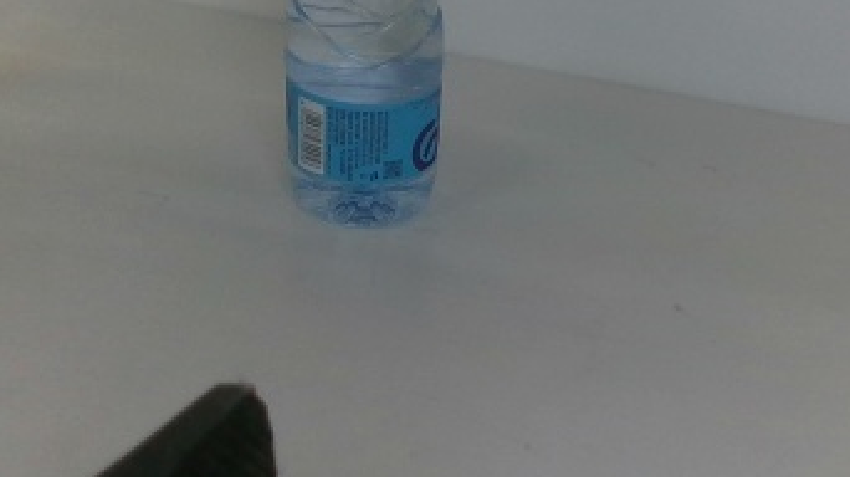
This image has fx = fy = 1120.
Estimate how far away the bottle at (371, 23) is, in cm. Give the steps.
Actual span ≈ 6.0 cm
Edges: (289, 23), (441, 23)
Span in the image = 441 − 289 = 152 px
Depth = focal length × actual span / span in the image = 1120 × 6.0 / 152 = 44.2 cm
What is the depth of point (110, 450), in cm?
35.1
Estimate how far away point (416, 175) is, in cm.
47.9
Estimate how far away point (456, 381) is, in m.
0.40
